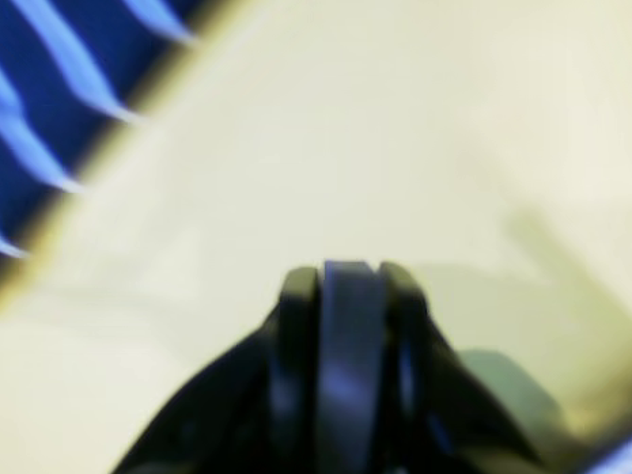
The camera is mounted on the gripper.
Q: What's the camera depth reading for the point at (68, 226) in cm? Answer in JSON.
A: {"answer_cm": 22}
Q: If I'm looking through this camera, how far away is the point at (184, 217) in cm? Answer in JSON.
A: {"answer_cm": 21}
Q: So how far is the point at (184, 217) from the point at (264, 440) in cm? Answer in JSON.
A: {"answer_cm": 13}
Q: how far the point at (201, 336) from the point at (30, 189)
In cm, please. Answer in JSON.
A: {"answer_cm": 7}
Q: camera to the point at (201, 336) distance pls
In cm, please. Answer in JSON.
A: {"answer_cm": 20}
